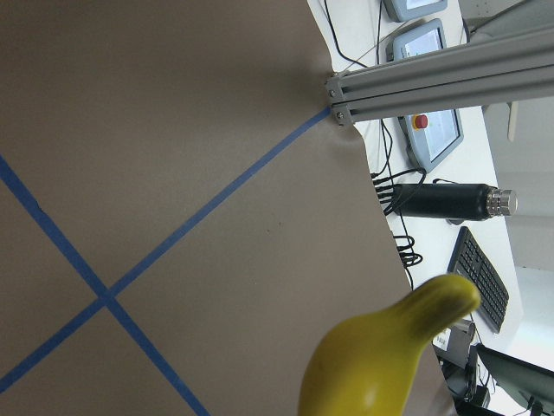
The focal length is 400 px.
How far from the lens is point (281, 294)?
1.674ft

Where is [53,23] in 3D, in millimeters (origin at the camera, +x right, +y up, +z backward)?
(-180, 150, -322)

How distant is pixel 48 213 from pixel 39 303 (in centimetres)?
7.4

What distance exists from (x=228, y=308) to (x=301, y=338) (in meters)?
0.137

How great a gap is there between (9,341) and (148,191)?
165 mm

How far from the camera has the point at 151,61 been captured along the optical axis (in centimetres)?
37.8

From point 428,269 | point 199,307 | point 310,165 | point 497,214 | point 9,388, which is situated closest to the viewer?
point 9,388

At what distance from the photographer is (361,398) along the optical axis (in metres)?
0.130

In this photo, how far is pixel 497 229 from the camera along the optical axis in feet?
4.295

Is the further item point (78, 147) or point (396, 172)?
point (396, 172)

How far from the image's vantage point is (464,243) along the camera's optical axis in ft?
3.588

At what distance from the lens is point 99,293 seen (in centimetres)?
35.8

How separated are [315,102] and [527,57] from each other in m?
0.242

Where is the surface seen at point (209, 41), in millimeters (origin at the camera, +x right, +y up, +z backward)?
(-70, 176, -420)

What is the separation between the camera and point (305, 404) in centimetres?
13.7

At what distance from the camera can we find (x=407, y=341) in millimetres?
132

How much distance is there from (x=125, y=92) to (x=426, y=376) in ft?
2.433

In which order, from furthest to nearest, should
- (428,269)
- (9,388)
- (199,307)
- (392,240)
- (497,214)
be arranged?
(428,269) → (497,214) → (392,240) → (199,307) → (9,388)

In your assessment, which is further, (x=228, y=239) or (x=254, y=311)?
(x=254, y=311)

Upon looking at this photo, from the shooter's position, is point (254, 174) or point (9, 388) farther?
point (254, 174)

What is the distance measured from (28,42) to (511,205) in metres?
0.742

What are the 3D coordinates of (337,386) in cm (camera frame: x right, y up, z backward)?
(2.0, -5.8, -13.1)

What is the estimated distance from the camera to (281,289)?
0.510 meters
